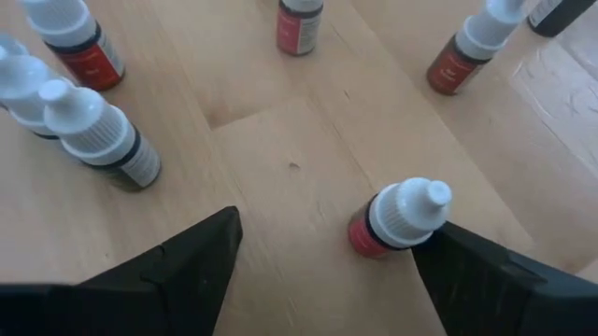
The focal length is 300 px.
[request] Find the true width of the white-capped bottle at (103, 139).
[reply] 1.6 centimetres.
